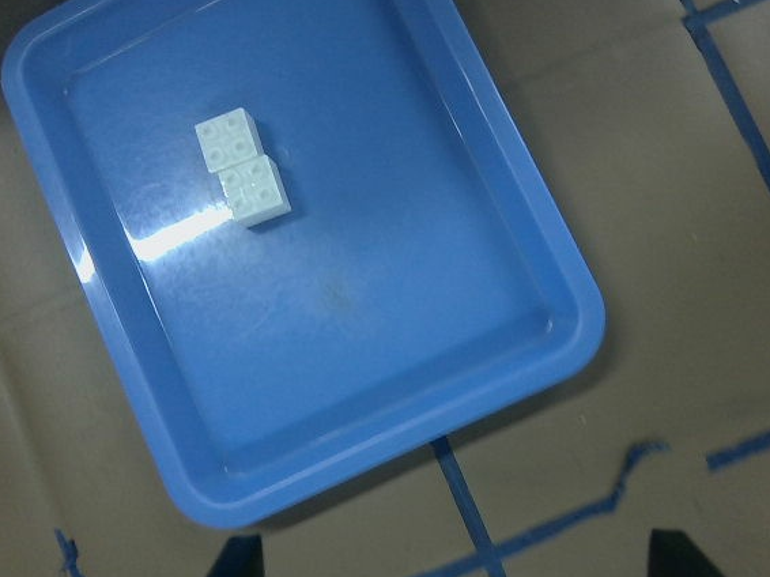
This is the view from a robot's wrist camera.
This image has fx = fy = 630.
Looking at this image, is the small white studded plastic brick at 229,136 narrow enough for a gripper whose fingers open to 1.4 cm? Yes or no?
no
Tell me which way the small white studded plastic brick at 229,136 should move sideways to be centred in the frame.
right
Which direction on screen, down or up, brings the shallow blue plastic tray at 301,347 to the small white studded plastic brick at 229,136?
up
